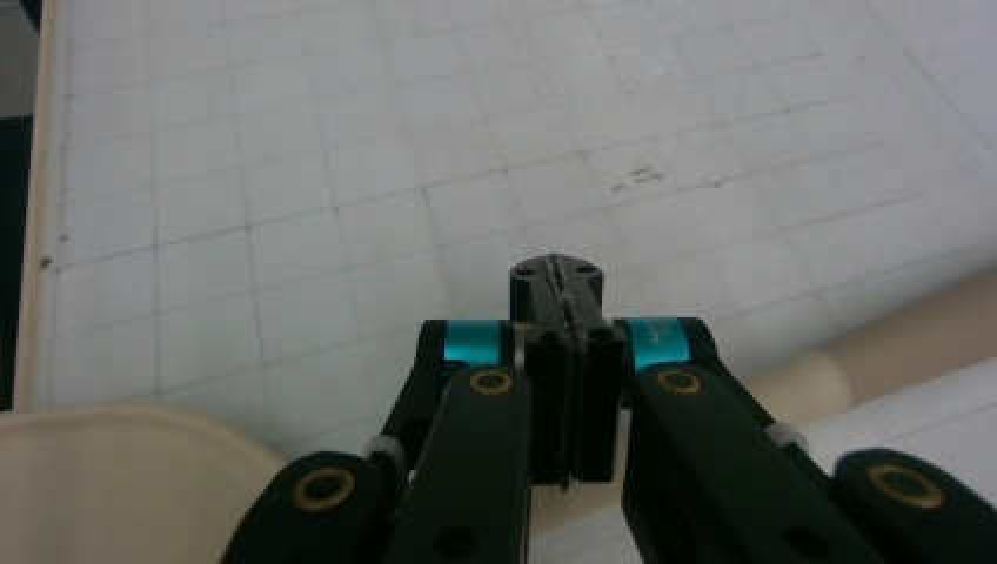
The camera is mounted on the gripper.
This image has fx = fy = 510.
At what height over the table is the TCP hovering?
1.7 cm
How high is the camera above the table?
12.2 cm
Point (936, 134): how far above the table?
0.0 cm
